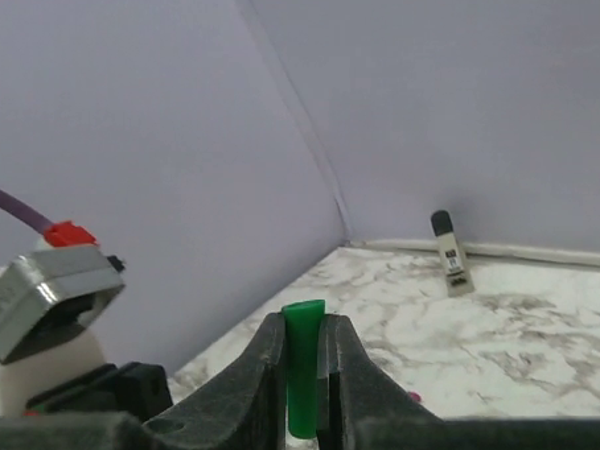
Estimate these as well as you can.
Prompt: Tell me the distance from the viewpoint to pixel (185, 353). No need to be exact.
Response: 0.79 metres.

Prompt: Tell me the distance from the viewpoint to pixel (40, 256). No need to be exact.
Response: 0.19 metres.

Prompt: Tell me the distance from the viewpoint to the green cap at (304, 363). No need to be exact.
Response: 0.10 metres.

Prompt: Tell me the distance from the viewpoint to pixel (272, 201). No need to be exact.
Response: 0.87 metres.

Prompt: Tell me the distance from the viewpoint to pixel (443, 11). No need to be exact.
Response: 0.59 metres.

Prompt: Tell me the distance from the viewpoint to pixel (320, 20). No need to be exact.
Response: 0.75 metres.

